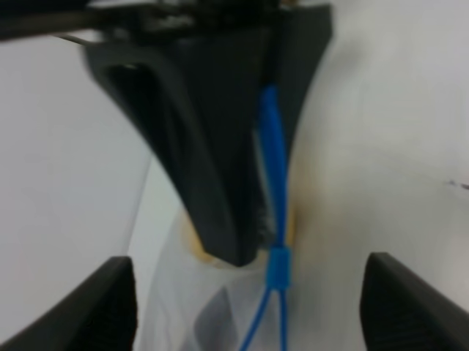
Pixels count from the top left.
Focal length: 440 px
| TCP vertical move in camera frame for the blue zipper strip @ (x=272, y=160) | Up |
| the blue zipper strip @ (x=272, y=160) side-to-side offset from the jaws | Right by 6 mm |
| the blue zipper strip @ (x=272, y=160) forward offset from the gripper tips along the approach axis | 14 mm |
